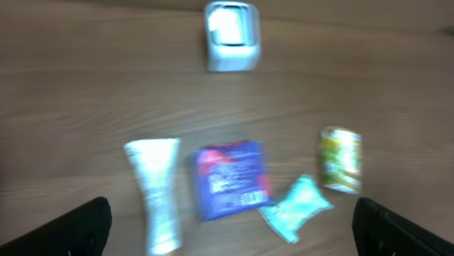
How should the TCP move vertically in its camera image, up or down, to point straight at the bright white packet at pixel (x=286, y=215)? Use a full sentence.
To aim directly at the bright white packet at pixel (x=286, y=215), the end effector must shift, in its own camera frame, down.
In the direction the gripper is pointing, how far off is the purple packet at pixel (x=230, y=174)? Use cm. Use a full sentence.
Measured along the approach axis, the fingertips are short of the purple packet at pixel (x=230, y=174) by 25 centimetres.
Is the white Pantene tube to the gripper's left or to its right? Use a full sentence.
The white Pantene tube is positioned to the gripper's left.
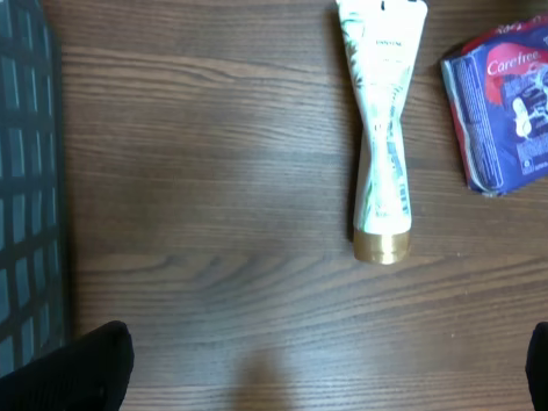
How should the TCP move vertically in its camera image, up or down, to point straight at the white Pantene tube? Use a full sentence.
To aim directly at the white Pantene tube, the end effector must shift, in its own camera frame, up.
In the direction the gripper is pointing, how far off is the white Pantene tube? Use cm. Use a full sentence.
Measured along the approach axis, the fingertips are short of the white Pantene tube by 24 centimetres.
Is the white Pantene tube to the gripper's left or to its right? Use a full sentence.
The white Pantene tube is positioned to the gripper's right.
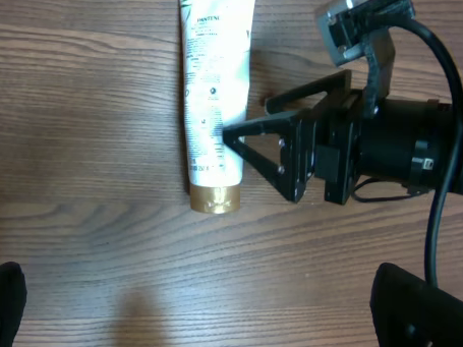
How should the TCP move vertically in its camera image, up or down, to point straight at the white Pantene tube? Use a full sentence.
To aim directly at the white Pantene tube, the end effector must shift, in its own camera frame, up.
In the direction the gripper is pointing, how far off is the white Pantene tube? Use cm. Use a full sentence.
Measured along the approach axis, the fingertips are short of the white Pantene tube by 24 centimetres.
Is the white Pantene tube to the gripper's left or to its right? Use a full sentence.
The white Pantene tube is positioned to the gripper's right.
